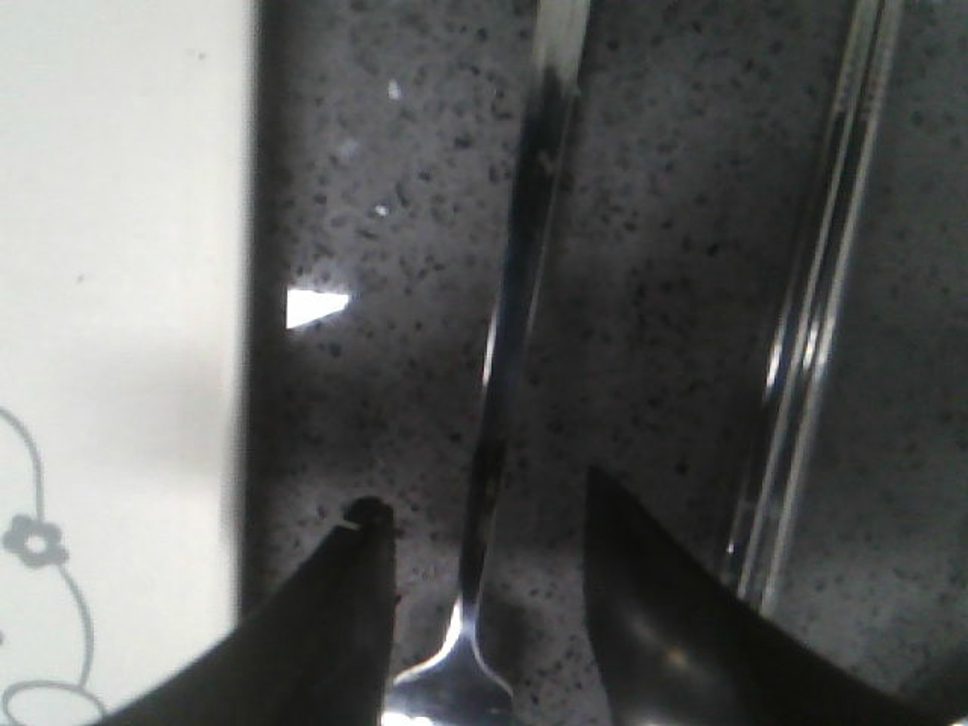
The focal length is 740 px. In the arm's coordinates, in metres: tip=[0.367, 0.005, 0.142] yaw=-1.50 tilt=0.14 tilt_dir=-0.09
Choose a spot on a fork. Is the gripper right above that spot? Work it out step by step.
Fork: pixel (451, 688)
Where the gripper would land: (493, 484)
Gap right in the image ~ -0.009 m
Gap up in the image ~ -0.043 m
Image right, in the arm's axes = (cos(yaw), sin(yaw)) = (cos(-1.50), sin(-1.50)) = (0.071, -0.997)
Image up, in the arm's axes = (-sin(yaw), cos(yaw)) = (0.997, 0.071)
Move = gap right * image right + gap up * image up = -0.009 * (0.071, -0.997) + (-0.043) * (0.997, 0.071) = (-0.044, 0.006) m
New position = tip + move = (0.367, 0.005) + (-0.044, 0.006) = (0.323, 0.011) m
Distance to move = sqrt((-0.044)**2 + 0.006**2) = 0.044 m
Lined up (within 0.02 m)? 0.044 >= 0.02, so no
